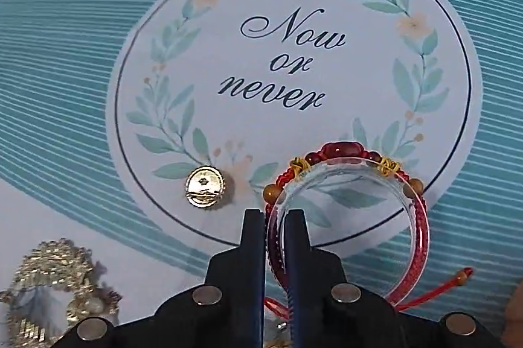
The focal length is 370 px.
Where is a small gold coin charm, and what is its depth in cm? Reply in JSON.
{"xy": [205, 187], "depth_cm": 15.8}
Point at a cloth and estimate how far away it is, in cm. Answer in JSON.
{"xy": [514, 53], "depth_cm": 16.3}
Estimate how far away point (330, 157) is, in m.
0.128
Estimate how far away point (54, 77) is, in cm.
21.3
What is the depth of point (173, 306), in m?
0.072
